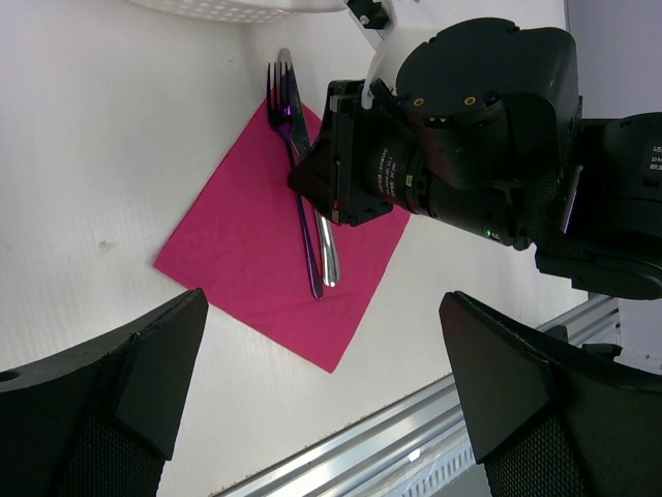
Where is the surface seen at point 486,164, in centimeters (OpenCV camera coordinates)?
(7.0, -3.9, 18.2)

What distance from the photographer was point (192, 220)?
324mm

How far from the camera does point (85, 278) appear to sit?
283 millimetres

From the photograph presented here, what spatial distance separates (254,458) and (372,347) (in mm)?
157

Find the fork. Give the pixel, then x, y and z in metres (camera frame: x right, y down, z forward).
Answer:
(307,233), at (-0.023, -0.016, 0.380)

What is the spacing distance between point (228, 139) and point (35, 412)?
1.001 ft

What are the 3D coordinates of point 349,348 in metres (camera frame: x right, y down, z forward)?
(0.017, 0.100, 0.415)

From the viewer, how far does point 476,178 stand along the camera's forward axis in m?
0.191

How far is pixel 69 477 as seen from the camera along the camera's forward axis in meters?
0.073

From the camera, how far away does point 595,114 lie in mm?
738

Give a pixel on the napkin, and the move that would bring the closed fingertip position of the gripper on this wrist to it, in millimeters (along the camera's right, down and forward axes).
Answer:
(248, 249), offset (-69, -20, 202)

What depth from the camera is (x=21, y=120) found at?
0.263m

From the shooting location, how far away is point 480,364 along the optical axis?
114 mm

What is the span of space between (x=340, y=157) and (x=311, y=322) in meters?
0.177

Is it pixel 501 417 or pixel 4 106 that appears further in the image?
pixel 4 106

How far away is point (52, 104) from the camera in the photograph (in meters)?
0.272

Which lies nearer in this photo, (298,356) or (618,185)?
(618,185)

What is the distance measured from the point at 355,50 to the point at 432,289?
0.913 feet

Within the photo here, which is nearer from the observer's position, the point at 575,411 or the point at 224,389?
the point at 575,411
